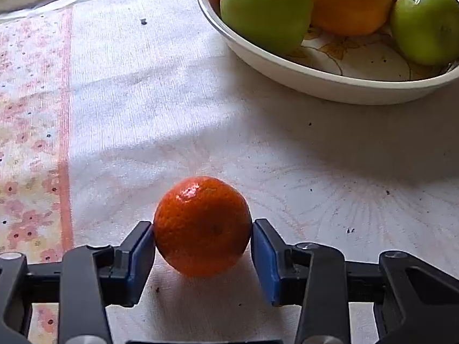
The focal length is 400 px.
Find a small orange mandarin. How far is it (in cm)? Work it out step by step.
Position in the image: (203, 233)
Endpoints: (171, 266), (232, 187)
Apparent size = sqrt((232 - 171)^2 + (266 - 187)^2) = 100 px
True size ≈ 3.6 cm
Distance from the camera = focal length * true size / apparent size = 400 * 3.6 / 100 = 14.4 cm
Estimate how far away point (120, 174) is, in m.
0.198
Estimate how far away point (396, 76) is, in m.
0.229
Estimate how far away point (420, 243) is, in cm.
16.4
